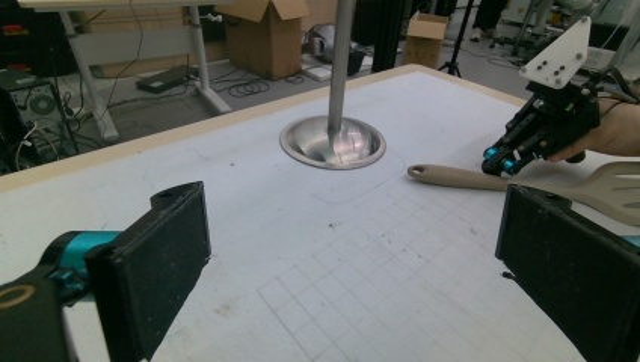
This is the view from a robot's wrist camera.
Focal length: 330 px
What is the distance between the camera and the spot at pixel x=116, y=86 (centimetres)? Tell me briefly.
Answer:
I'd say 210.6 centimeters.
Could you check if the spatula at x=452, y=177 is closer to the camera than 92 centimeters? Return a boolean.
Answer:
true
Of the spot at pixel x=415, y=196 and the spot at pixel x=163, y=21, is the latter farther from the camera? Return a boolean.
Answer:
true
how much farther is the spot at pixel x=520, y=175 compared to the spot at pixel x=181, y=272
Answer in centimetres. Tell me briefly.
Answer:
Looks like 35.0 centimeters.
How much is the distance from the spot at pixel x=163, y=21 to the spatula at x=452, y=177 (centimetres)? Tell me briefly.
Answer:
I'd say 220.7 centimeters.
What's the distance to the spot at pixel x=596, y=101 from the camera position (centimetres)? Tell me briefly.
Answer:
About 34.8 centimeters.
